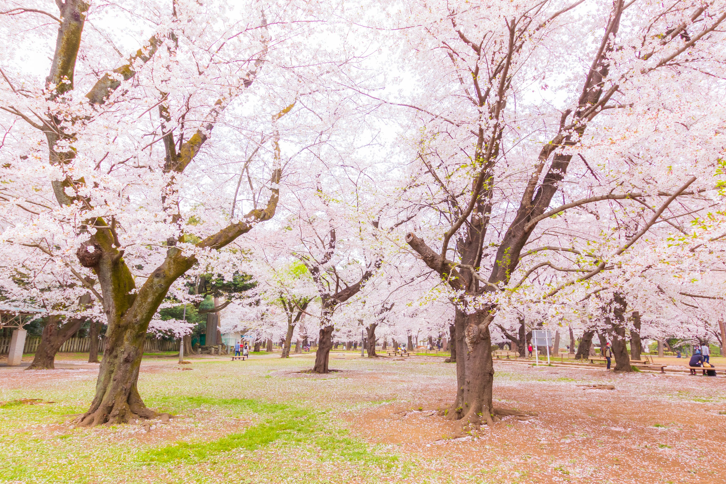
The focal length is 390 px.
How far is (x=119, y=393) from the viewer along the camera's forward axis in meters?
7.31

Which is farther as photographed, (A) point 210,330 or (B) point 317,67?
(A) point 210,330

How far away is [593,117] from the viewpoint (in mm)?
7472

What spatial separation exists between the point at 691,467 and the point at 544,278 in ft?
34.6

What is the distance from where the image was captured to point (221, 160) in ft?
40.8

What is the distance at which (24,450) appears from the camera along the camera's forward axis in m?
5.66

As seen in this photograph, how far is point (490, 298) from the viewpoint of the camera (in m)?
6.48

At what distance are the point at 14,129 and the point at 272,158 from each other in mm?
6667

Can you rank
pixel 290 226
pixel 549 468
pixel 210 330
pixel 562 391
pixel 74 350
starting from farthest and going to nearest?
pixel 210 330, pixel 74 350, pixel 290 226, pixel 562 391, pixel 549 468

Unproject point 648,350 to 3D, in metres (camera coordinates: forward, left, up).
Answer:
(56.63, -42.18, -16.09)

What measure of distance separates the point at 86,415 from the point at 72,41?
6.74m

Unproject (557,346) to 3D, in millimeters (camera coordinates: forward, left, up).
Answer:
(41442, -20996, -11251)

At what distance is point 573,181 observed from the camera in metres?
9.04

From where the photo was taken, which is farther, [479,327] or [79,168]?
[479,327]

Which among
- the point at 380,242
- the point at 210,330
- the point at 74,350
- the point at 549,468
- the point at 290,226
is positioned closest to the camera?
the point at 549,468

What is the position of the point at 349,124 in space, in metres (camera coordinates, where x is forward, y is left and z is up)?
(11.39, 0.40, 3.47)

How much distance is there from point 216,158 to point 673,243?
461 inches

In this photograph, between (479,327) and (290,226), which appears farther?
(290,226)

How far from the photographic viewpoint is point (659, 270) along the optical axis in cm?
500

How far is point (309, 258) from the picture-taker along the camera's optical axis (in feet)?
60.1

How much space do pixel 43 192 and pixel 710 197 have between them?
1385cm

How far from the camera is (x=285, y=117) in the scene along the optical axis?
10.3m

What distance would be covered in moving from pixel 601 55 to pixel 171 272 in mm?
9267
